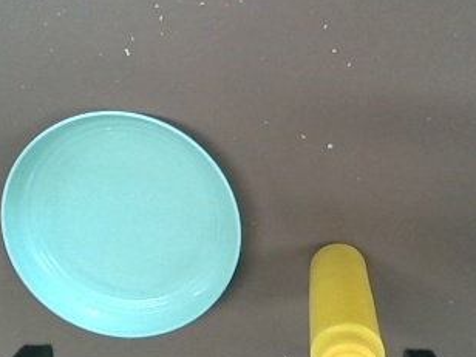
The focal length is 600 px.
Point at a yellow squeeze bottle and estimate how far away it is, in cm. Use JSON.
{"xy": [339, 309], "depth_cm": 39.0}
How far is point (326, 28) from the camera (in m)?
0.461
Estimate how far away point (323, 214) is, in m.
0.502
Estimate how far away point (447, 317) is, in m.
0.520
